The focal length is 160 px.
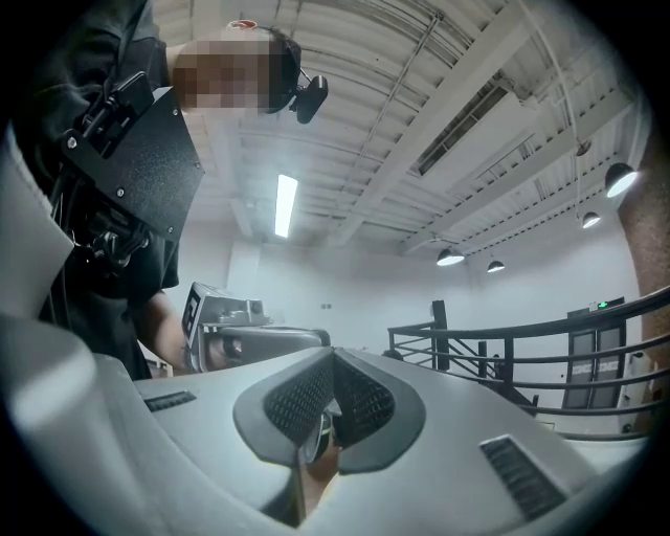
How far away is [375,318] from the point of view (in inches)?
158.69

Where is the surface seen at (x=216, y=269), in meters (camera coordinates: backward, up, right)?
(-3.288, 0.005, -2.796)

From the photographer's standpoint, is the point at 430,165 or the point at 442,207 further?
the point at 442,207

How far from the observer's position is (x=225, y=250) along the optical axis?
3.433 meters

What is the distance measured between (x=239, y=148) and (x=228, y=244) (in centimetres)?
244.1

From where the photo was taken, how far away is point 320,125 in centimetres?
164.5

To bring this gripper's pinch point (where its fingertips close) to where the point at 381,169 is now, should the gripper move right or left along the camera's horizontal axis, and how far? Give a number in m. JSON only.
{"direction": "right", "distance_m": 0.765}

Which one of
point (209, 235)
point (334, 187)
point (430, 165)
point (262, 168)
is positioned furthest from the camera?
point (209, 235)

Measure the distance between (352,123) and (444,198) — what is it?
8.294ft

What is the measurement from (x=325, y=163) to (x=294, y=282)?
2624 millimetres

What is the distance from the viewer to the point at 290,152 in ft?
6.599

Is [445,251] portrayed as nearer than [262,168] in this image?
No

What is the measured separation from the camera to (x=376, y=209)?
3.467 metres

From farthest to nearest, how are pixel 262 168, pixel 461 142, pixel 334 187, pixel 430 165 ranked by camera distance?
pixel 334 187, pixel 262 168, pixel 430 165, pixel 461 142

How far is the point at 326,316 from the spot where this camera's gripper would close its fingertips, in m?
3.778

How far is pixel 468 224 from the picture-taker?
12.148 ft

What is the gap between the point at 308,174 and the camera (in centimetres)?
243.1

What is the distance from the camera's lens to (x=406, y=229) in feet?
13.885

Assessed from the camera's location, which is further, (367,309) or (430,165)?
(367,309)

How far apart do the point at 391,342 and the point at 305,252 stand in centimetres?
284.9

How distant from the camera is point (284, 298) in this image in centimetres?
358.7

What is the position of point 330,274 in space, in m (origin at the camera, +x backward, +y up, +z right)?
(-4.041, -0.130, -0.082)

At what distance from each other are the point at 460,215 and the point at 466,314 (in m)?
4.325

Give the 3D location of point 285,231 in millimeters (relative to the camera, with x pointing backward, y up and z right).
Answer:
(-2743, 681, -866)

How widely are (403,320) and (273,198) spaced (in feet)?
14.862

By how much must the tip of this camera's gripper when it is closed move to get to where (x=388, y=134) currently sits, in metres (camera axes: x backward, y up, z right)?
(-1.617, 1.909, 0.766)

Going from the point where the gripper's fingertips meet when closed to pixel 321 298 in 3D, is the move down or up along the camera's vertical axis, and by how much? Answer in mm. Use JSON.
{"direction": "down", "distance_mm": 660}
